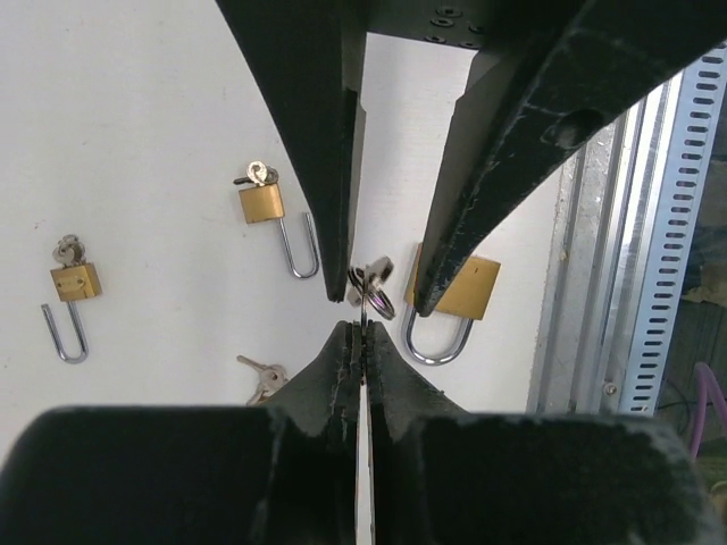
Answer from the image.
the surface at (266, 139) depth estimate = 34cm.
the surface at (518, 25) depth value = 7cm.
the surface at (47, 278) observed depth = 35cm.
farther of the surface at (212, 320) and the surface at (297, 64) = The surface at (212, 320).
